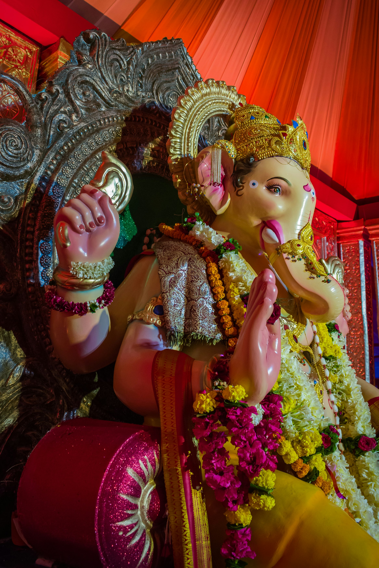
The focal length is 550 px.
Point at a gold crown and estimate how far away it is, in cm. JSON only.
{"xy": [269, 136], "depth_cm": 187.2}
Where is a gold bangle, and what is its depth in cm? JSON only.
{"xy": [75, 281], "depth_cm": 144.2}
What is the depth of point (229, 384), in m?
1.35
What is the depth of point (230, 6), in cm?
241.2
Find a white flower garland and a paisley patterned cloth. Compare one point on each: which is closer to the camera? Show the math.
White flower garland: pixel (91, 268), depth ≈ 145.5 cm
Paisley patterned cloth: pixel (186, 293), depth ≈ 162.9 cm
Comparison: 145.5 < 162.9
Answer: white flower garland
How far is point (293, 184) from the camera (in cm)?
178.8
